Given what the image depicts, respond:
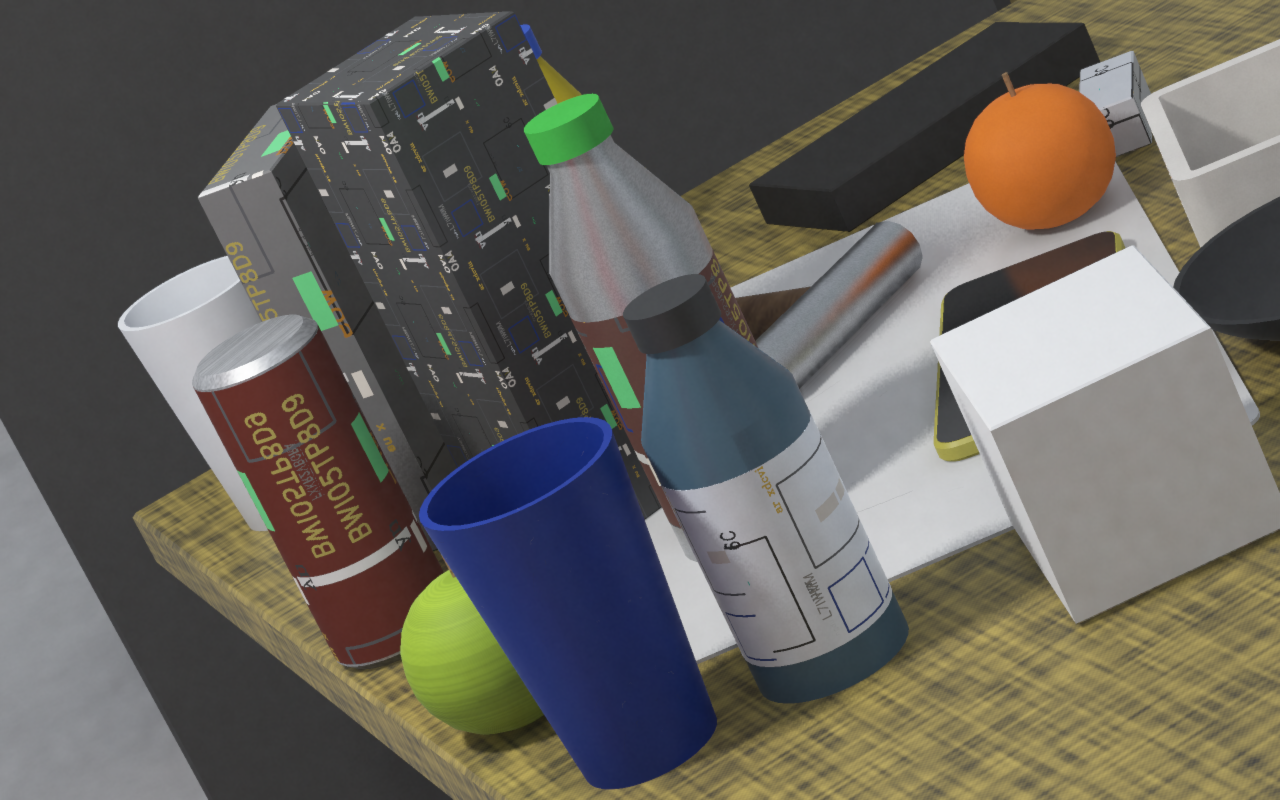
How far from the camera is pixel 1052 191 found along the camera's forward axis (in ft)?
5.038

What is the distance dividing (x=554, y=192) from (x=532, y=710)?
0.623ft

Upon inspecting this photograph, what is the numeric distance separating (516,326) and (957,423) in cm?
17.3

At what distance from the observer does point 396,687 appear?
4.690 ft

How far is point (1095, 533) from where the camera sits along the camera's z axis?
3.990ft

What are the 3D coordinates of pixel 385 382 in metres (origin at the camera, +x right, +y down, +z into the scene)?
(-0.103, -0.007, 1.518)

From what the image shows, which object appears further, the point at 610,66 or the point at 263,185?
the point at 610,66

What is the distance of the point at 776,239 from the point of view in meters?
1.711

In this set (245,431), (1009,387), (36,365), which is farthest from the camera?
(36,365)

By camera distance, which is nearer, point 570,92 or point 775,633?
point 775,633

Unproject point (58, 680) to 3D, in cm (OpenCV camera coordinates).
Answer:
(-56.9, 27.4, 367.1)

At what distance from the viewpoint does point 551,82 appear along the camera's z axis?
1710mm

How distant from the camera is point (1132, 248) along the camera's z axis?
1.288 metres

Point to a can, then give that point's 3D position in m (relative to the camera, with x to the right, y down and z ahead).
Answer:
[319,484], at (-0.121, 0.032, 1.422)

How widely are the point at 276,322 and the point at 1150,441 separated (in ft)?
1.263

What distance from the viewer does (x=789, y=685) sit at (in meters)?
1.264

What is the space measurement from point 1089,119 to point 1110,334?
1.076 ft

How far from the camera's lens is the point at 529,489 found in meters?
1.283
